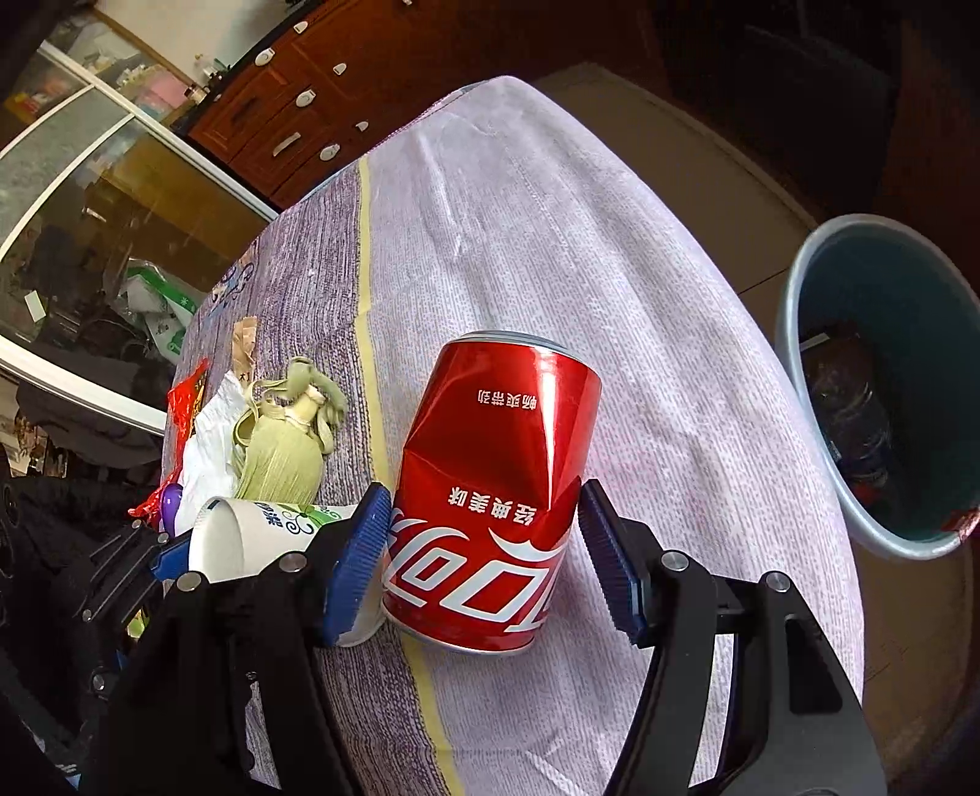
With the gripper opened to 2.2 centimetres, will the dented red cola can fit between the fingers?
no

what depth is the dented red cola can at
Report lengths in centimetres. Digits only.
10.2

